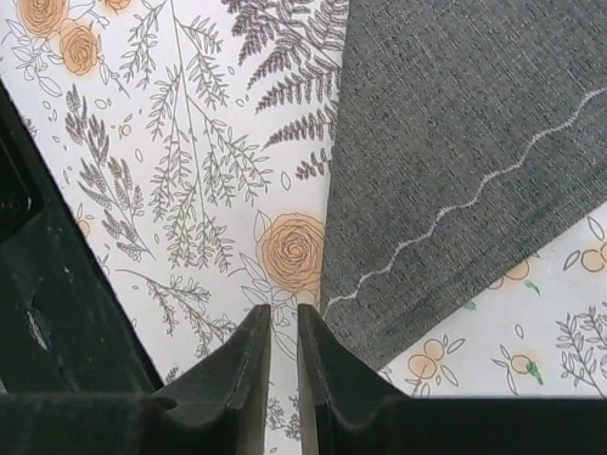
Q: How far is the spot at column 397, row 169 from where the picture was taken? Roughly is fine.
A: 21 cm.
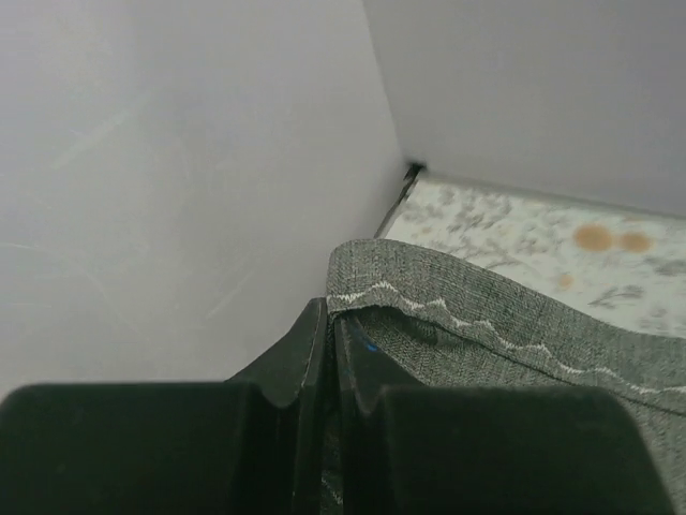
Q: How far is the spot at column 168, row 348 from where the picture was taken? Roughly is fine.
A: 37 cm.
